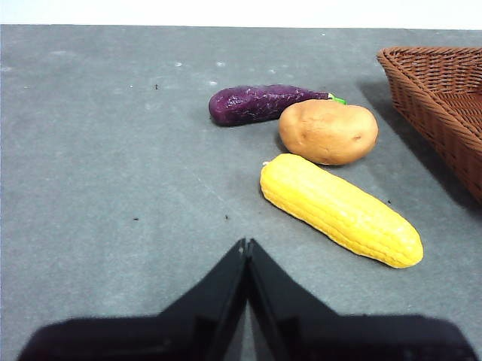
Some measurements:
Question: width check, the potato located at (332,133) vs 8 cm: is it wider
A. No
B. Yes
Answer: A

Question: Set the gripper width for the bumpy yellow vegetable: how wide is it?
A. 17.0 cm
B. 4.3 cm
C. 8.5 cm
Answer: B

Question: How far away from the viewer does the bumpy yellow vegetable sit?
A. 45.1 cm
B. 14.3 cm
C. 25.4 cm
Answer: C

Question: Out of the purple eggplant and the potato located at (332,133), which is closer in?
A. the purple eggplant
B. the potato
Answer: B

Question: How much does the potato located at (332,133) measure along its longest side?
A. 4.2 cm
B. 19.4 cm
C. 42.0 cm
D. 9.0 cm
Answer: D

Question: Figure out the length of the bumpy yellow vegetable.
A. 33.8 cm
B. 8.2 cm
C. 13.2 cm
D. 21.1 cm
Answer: C

